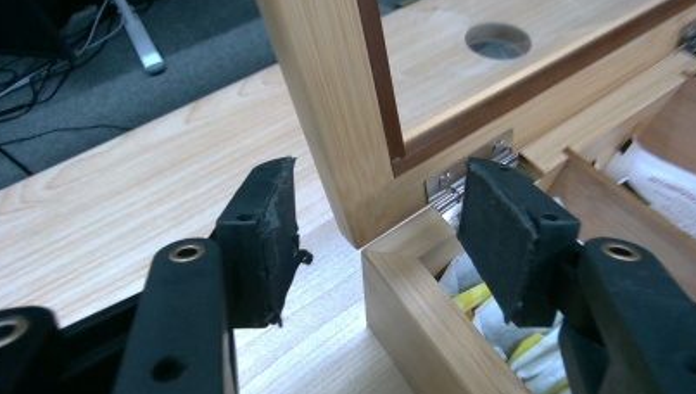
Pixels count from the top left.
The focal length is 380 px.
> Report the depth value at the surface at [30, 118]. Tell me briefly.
127.8 cm.
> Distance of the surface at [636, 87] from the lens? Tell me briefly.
Looks like 14.4 cm.
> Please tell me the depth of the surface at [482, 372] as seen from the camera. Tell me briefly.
Estimated at 9.0 cm.
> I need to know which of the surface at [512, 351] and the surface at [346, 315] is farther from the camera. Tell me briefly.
The surface at [346, 315] is further away.
